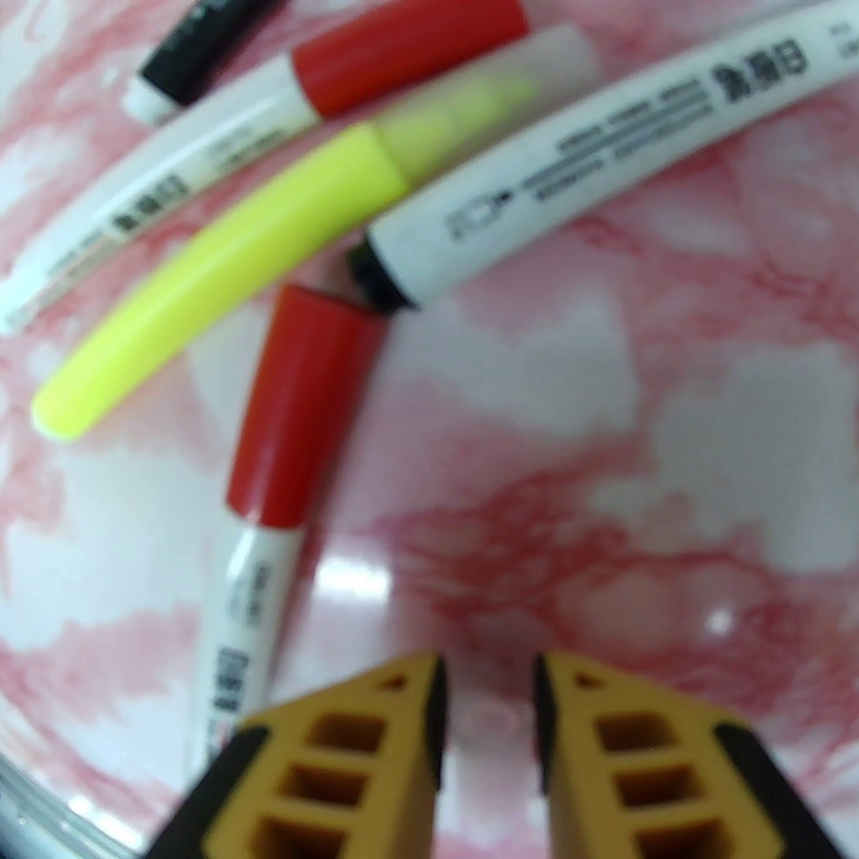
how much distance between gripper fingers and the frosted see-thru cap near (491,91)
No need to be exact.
Around 98 mm.
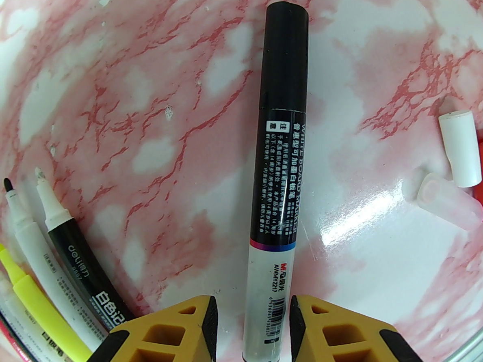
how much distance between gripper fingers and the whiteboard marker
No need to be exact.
Around 38 mm.
